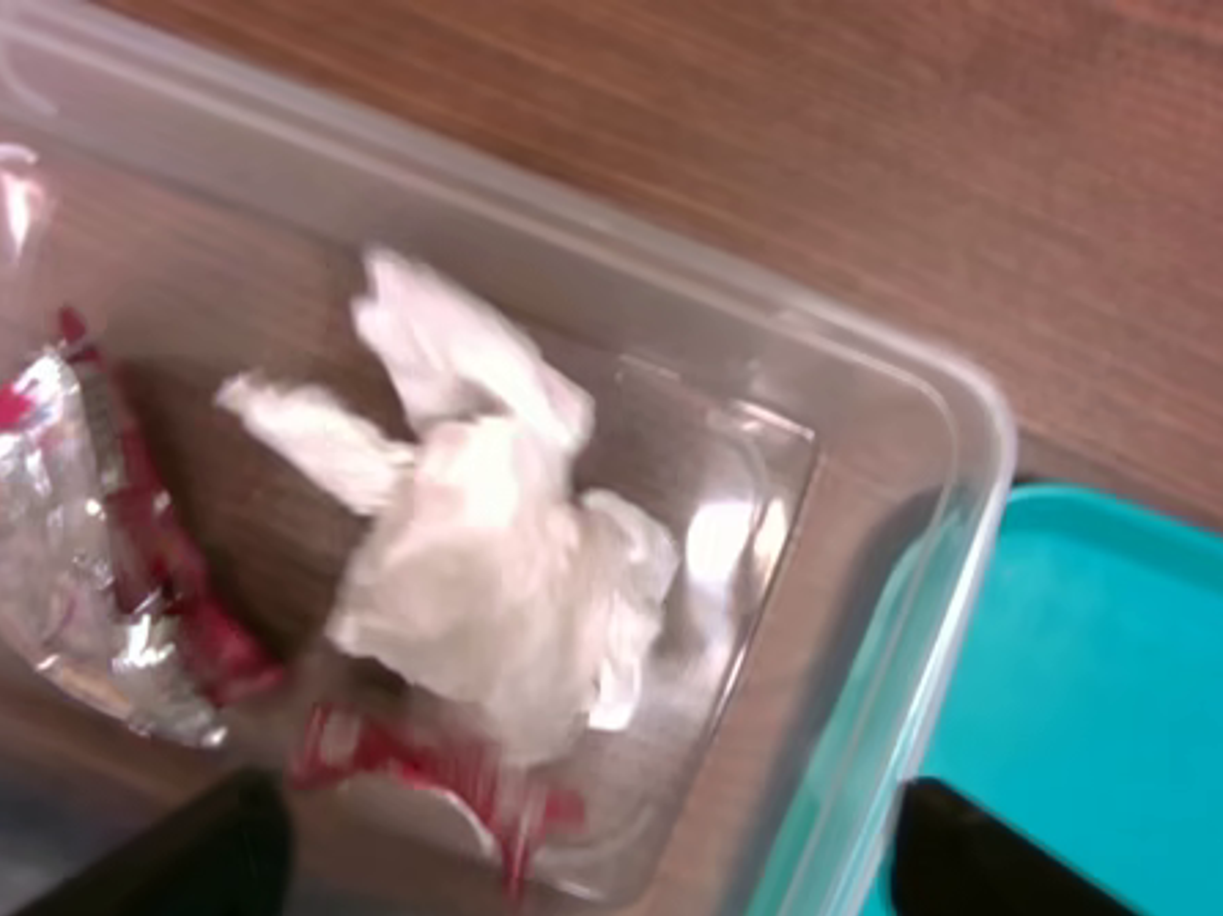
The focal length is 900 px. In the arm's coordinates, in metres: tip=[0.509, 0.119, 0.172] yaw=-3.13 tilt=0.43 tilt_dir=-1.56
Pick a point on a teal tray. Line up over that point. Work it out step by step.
Teal tray: pixel (1202, 725)
Spot straight below the gripper: (587, 614)
Offset right in the picture: about 0.186 m
Offset up in the picture: about -0.037 m
Picture right, in the arm's axes = (cos(yaw), sin(yaw)) = (cos(-3.13), sin(-3.13)) = (-1.000, -0.012)
Picture up, in the arm's axes = (-sin(yaw), cos(yaw)) = (0.012, -1.000)
Move = offset right * picture right + offset up * picture up = 0.186 * (-1.000, -0.012) + (-0.037) * (0.012, -1.000) = (-0.186, 0.035) m
New position = tip + move = (0.509, 0.119) + (-0.186, 0.035) = (0.323, 0.154) m
Length of the move = sqrt((-0.186)^2 + 0.035^2) = 0.189 m
Lined up to begin with (within 0.02 m)? 0.189 >= 0.02, so no
